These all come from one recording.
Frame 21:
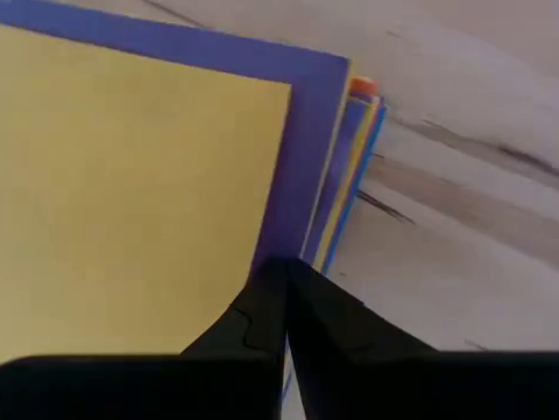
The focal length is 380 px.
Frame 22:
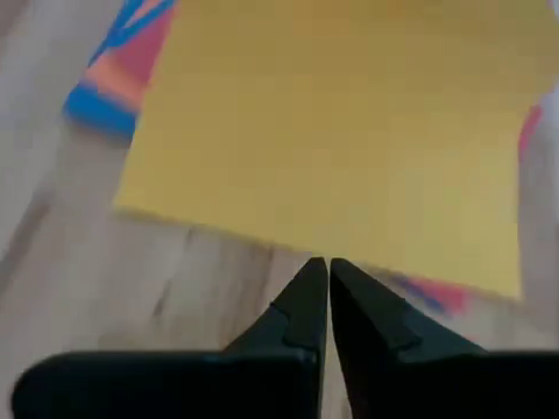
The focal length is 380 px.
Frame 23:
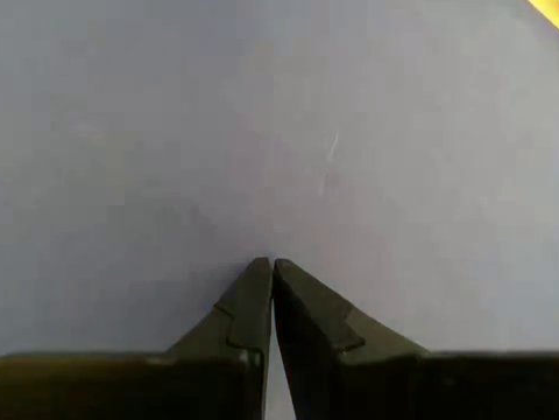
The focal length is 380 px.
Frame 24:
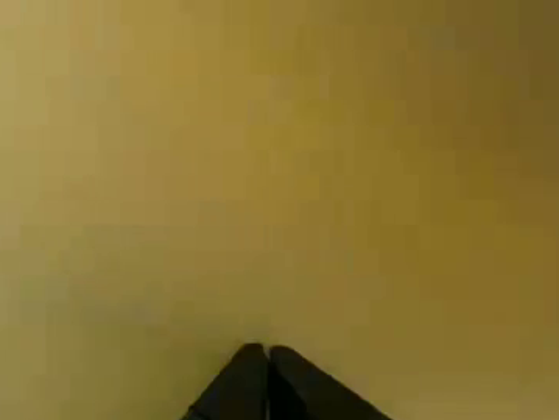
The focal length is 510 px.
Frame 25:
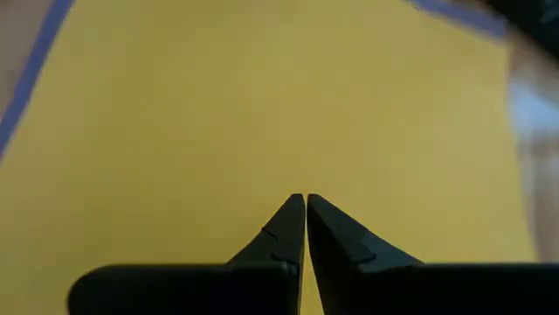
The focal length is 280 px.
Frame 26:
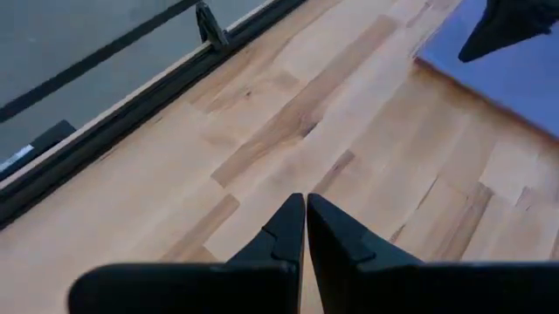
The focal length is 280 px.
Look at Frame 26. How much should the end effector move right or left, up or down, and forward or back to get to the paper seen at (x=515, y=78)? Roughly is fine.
right by 12 inches; up by 1 inch; forward by 12 inches
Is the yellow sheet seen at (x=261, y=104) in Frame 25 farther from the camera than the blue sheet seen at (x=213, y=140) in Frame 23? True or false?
true
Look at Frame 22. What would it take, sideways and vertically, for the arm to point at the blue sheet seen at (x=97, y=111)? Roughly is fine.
left by 6 inches; up by 1 inch
